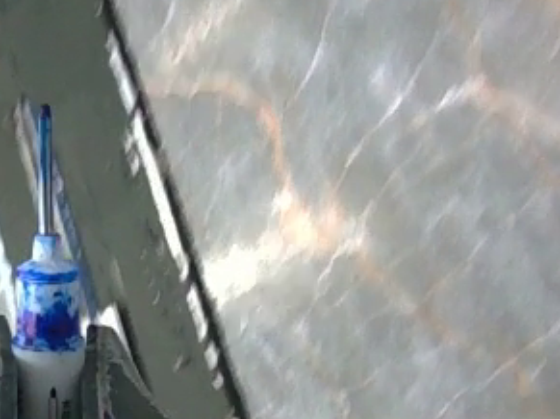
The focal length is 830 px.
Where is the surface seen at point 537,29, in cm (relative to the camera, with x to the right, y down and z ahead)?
(5.3, -3.9, 20.0)

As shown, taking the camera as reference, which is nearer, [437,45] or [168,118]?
[437,45]

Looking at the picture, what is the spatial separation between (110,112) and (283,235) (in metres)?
0.10

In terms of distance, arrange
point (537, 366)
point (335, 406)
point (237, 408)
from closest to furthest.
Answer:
point (537, 366)
point (335, 406)
point (237, 408)

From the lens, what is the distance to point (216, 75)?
0.27 meters

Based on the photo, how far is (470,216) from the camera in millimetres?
213

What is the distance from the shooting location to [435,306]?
0.22 meters

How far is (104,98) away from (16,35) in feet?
0.23

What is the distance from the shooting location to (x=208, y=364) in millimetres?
280

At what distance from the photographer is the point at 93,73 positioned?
12.39 inches

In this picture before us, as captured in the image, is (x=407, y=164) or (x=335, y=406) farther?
(x=335, y=406)

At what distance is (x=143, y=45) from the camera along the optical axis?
0.29 m

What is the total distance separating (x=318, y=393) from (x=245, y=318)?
0.03m

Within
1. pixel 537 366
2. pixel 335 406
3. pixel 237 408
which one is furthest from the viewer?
pixel 237 408

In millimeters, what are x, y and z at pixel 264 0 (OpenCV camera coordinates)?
(-6, -61, 253)

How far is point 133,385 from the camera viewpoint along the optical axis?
4.35 inches

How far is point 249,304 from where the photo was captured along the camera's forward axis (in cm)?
26.6

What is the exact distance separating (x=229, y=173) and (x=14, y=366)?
160mm

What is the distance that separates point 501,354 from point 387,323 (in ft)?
0.10

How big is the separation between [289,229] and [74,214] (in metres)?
0.11

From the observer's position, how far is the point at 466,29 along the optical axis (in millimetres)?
211

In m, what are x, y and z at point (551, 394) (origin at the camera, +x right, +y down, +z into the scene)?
(0.058, 0.041, 0.203)

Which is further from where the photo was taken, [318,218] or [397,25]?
[318,218]
